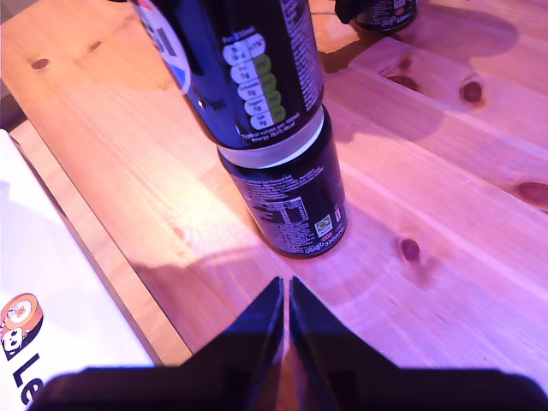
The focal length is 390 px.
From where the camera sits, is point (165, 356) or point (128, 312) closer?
point (165, 356)

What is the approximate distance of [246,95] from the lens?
0.494ft

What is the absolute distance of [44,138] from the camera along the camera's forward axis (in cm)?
44.0

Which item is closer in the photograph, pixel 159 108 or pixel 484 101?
pixel 484 101

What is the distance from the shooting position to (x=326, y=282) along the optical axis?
10.36 inches

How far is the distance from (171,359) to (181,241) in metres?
0.091

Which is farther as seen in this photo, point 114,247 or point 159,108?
point 159,108

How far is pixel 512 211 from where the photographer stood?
0.258 meters

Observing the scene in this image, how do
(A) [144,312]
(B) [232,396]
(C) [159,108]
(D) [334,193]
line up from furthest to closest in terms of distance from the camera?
(C) [159,108] > (A) [144,312] > (D) [334,193] > (B) [232,396]

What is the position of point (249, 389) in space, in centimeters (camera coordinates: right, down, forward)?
(-0.6, 3.3, 7.1)

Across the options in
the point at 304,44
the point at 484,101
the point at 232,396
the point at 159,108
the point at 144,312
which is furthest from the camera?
the point at 159,108

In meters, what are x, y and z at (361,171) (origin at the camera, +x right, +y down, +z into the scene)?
(0.065, -0.028, 0.306)

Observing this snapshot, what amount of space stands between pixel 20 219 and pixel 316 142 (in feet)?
1.061

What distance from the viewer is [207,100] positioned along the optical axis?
0.153m

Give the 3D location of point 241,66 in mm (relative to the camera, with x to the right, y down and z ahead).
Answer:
(-14, -51, 141)

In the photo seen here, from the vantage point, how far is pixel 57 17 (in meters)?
0.613

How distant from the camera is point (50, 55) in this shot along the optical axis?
54.7 centimetres

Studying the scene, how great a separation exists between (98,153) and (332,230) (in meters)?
0.275

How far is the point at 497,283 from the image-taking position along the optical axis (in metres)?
0.236

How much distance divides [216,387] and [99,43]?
588 mm

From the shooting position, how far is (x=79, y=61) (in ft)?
1.696

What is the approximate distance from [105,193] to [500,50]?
1.239ft

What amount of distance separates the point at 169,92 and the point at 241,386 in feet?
1.347
